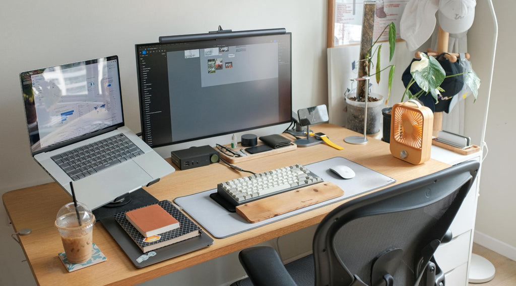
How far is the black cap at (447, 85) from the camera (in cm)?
205.7
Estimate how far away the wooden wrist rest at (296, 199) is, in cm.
136.6
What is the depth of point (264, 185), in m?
1.45
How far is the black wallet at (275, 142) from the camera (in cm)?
182.1
